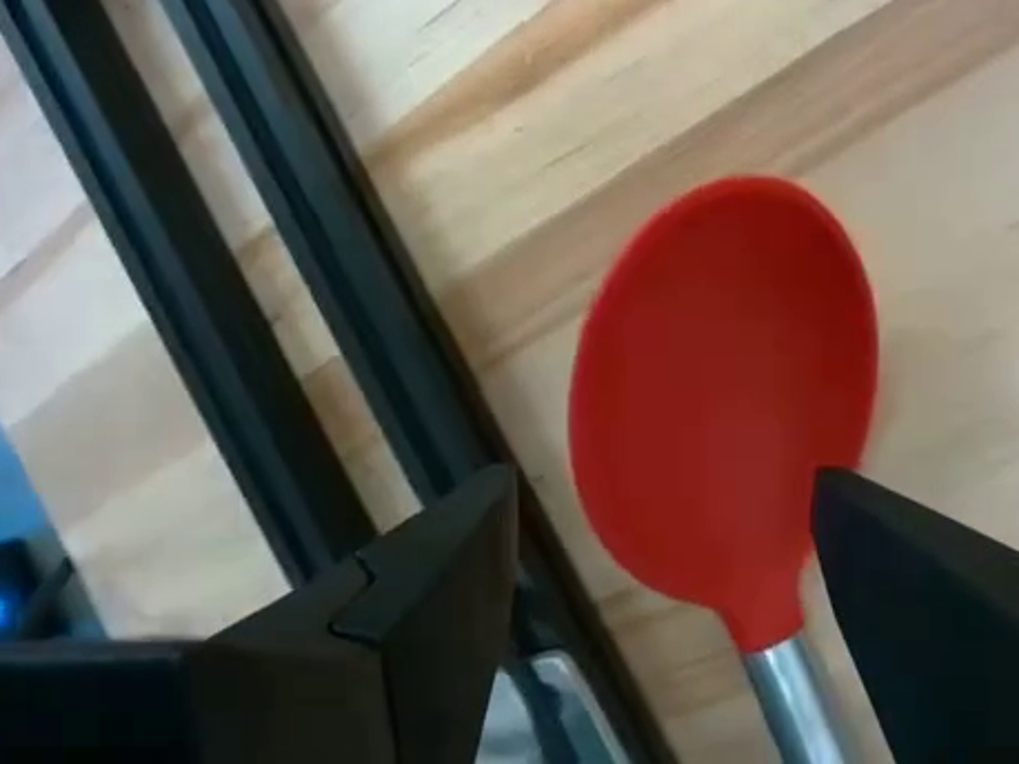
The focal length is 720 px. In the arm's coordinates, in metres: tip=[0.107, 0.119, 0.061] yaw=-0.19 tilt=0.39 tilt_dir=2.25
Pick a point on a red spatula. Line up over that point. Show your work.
Red spatula: pixel (724, 398)
Where the gripper would land: (714, 442)
Error right in the image ≈ 0.002 m
Error up in the image ≈ 0.009 m
Image right, in the arm's axes = (cos(yaw), sin(yaw)) = (cos(-0.19), sin(-0.19)) = (0.982, -0.189)
Image up, in the arm's axes = (-sin(yaw), cos(yaw)) = (0.189, 0.982)
Move = error right × image right + error up × image up = 0.002 × (0.982, -0.189) + 0.009 × (0.189, 0.982) = (0.004, 0.008) m
Goal = tip + move = (0.107, 0.119) + (0.004, 0.008) = (0.111, 0.127) m
Distance to move = √(0.004² + 0.008²) = 0.009 m
Already lined up (within 0.02 m)? 0.009 < 0.02, so yes
